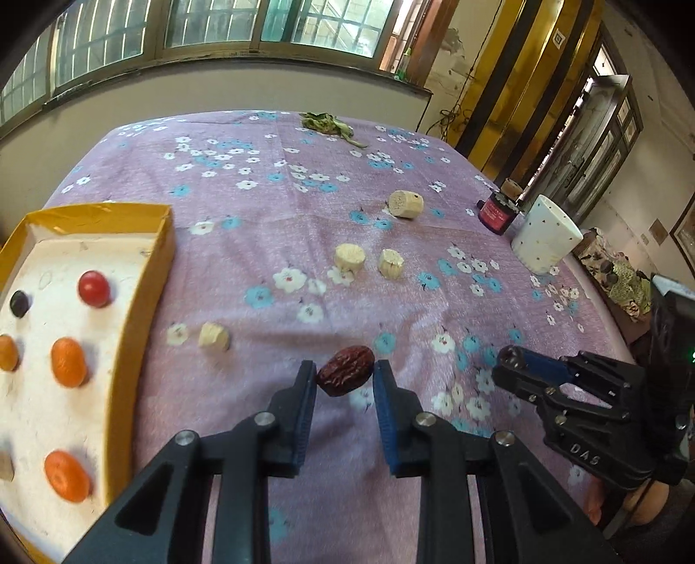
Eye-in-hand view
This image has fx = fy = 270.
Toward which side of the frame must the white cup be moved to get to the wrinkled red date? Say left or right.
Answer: left
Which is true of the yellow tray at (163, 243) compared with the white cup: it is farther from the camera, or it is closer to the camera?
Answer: closer
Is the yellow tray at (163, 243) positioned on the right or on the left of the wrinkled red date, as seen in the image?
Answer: left
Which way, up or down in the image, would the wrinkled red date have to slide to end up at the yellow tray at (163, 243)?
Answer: up
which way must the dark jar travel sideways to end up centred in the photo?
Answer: left
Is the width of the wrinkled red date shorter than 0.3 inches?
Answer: no
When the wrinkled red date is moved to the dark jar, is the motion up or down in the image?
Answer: up
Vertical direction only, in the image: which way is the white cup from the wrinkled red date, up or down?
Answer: up
